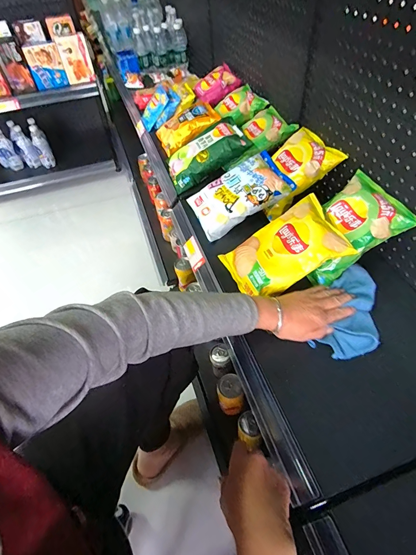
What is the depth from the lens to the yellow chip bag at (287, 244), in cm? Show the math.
Edges: (238, 289), (332, 225)
Physical size across the view: about 22.1 cm
Size in pixels = sqrt((332 - 238)^2 + (289 - 225)^2) = 114 px
Focal length: about 310 px
Depth = focal length * physical size / size in pixels = 310 * 22.1 / 114 = 60.1 cm
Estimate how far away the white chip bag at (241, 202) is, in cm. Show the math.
Edges: (198, 221), (279, 169)
Physical size across the view: about 22.8 cm
Size in pixels = sqrt((279 - 198)^2 + (221 - 169)^2) = 96 px
Depth = focal length * physical size / size in pixels = 310 * 22.8 / 96 = 73.6 cm
